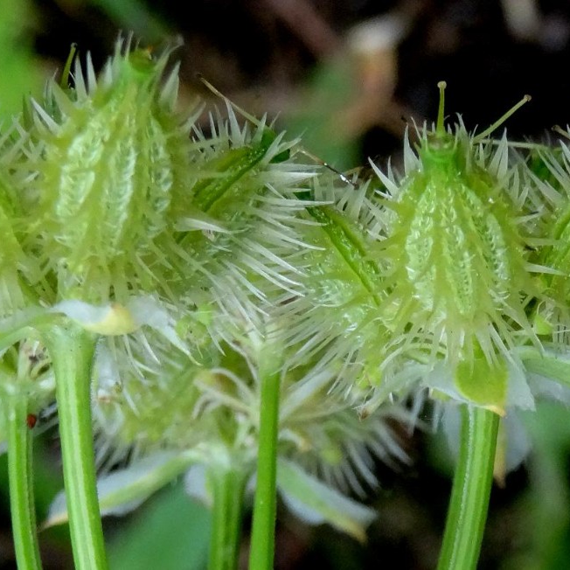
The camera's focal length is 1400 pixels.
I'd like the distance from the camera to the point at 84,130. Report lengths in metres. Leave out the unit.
0.049
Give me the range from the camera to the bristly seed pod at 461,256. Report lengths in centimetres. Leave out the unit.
5.2
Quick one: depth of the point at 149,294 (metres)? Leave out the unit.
0.052
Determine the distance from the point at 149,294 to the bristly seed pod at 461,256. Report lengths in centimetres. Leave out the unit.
1.2
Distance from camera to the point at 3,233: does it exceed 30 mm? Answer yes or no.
yes
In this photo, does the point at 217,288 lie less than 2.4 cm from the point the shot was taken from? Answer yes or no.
no
